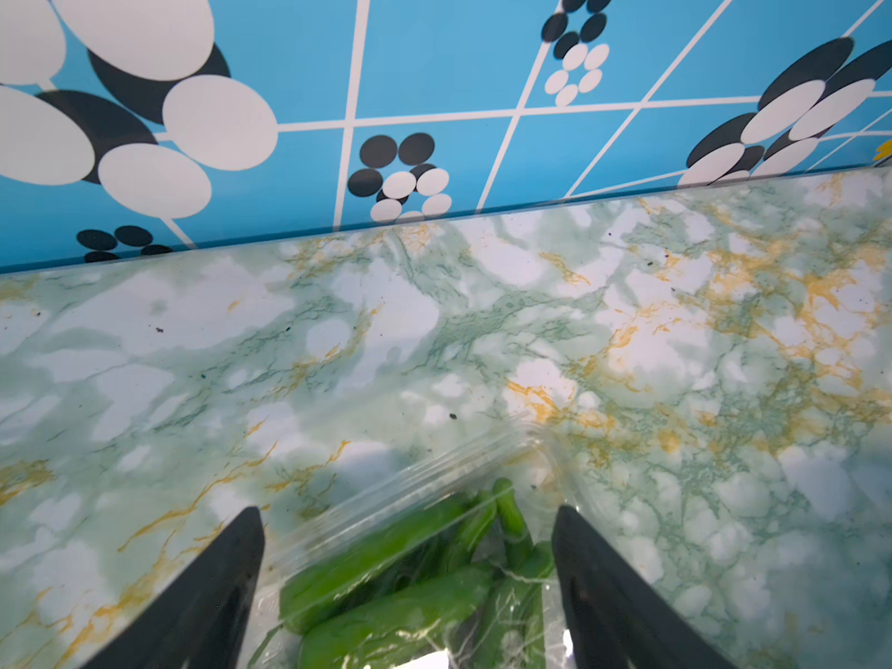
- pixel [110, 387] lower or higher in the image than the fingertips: higher
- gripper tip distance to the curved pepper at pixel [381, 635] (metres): 0.09
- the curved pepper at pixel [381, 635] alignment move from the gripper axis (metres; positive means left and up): [+0.01, -0.08]
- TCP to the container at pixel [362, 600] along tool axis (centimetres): 3
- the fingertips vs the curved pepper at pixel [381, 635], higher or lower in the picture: higher
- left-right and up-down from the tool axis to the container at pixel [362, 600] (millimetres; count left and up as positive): [+17, -96]
